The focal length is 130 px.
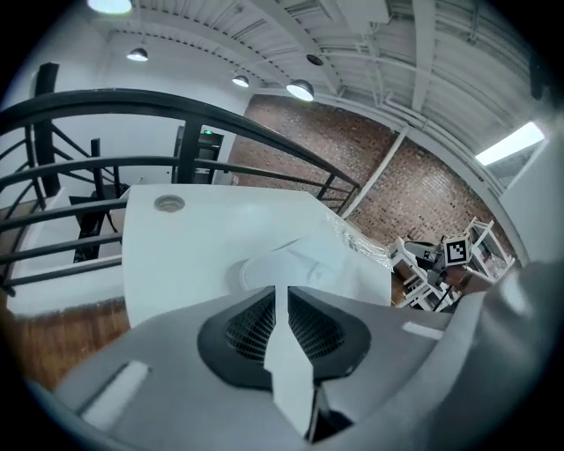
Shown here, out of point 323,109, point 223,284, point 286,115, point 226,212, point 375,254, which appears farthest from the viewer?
point 286,115

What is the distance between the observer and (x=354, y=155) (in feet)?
8.44

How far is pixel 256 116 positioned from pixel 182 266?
6.01 m

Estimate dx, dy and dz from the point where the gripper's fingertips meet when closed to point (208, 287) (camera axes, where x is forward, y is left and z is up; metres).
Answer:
(0.055, 0.111, -0.037)

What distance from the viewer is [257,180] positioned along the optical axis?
15.321ft

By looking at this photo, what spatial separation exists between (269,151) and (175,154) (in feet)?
12.35

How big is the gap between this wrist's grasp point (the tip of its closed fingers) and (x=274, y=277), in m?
0.13

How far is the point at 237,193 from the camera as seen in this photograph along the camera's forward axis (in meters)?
0.41

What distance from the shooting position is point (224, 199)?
0.35 meters

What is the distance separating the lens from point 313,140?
3140mm

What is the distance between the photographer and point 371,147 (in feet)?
7.58

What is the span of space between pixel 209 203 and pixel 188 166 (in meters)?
0.31

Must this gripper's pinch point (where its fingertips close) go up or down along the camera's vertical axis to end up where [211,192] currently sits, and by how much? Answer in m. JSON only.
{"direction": "up", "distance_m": 0.142}

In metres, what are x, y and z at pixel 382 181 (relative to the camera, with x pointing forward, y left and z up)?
(2.291, -2.059, 0.861)

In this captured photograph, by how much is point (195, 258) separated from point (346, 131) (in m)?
3.65

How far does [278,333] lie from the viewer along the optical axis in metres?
0.16

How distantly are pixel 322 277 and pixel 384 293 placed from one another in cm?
25.2

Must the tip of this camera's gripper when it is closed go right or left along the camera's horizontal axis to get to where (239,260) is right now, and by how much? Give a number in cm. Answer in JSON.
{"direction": "left", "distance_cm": 8.3}

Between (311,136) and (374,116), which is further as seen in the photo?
(311,136)

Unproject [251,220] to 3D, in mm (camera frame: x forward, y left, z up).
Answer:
(333, 76, 8)

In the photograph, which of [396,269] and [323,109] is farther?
[323,109]

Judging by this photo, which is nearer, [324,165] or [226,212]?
[226,212]

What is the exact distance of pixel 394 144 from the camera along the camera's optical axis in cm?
190.5

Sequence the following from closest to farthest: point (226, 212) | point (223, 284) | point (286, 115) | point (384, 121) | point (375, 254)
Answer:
point (223, 284) → point (226, 212) → point (375, 254) → point (384, 121) → point (286, 115)

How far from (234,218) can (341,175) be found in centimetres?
165.2

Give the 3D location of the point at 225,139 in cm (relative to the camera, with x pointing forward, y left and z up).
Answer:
(512.7, 250.9, 377.0)

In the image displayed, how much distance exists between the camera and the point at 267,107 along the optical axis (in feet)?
12.89
